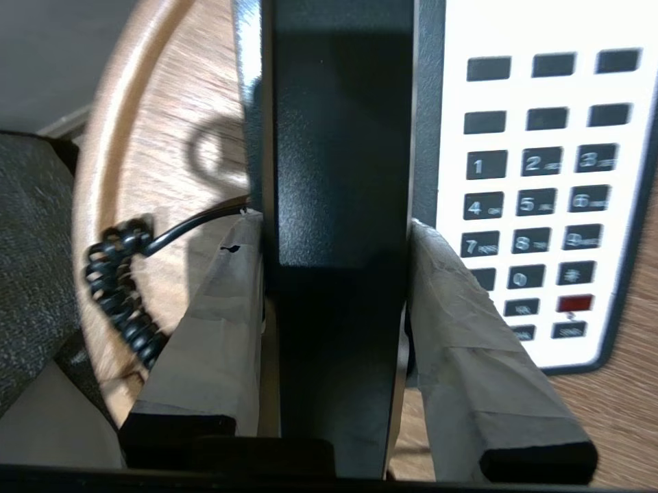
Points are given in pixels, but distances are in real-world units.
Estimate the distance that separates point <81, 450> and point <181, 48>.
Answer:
distance from point <81, 450> to point <181, 48> is roughly 45 centimeters
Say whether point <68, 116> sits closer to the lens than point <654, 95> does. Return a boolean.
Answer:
False
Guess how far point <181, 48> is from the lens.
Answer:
From the viewpoint of this photo, point <181, 48> is 19 centimeters away.
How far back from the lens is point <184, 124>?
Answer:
From the lens, point <184, 124> is about 20 centimeters away.
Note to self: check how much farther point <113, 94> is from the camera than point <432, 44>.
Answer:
Point <113, 94> sits deeper in the scene than point <432, 44>, by 4 centimeters.
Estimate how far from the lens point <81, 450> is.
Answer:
Seen from the camera, point <81, 450> lies at a depth of 46 centimeters.
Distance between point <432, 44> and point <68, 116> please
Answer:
The direct distance between point <432, 44> and point <68, 116> works out to 58 centimeters.
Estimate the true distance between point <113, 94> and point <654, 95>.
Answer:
Measured point to point, point <113, 94> and point <654, 95> are 20 centimeters apart.
